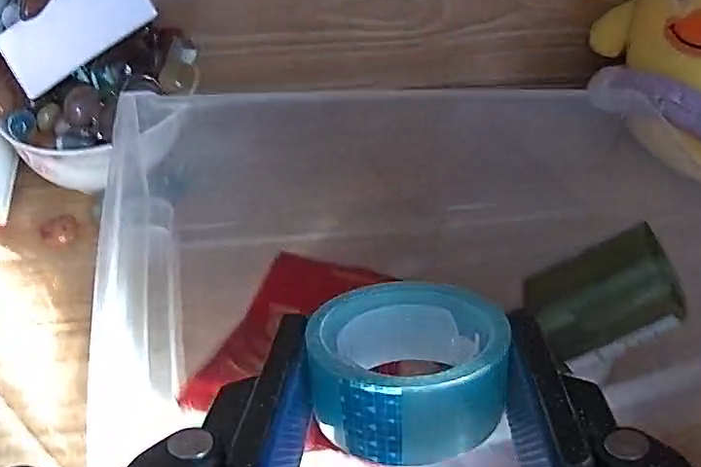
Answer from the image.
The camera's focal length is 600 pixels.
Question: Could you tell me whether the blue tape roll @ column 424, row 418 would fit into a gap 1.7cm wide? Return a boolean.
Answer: False

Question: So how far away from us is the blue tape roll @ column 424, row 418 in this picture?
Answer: 9.4cm

